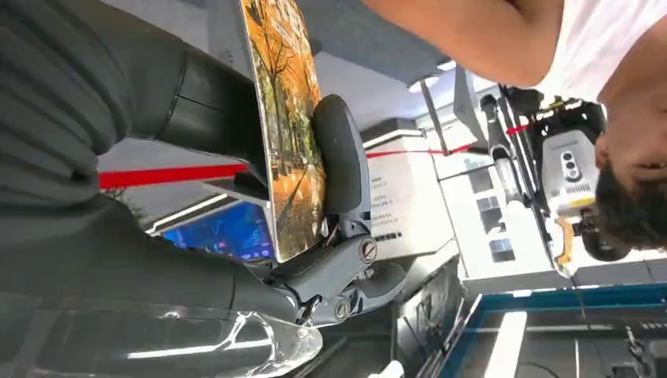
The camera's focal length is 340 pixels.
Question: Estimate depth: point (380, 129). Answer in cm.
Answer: 559.6 centimetres.

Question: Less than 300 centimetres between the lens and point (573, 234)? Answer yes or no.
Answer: Yes.

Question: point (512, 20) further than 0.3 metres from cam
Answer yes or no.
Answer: Yes.

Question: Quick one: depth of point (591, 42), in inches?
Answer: 21.4 inches.

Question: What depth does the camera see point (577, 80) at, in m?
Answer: 0.592 metres.

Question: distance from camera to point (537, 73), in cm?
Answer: 57.4 centimetres.

